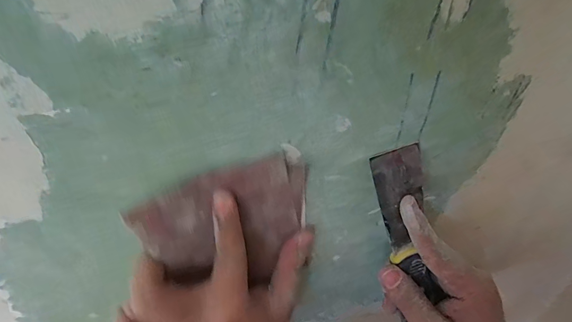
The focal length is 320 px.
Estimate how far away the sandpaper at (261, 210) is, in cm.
22.5
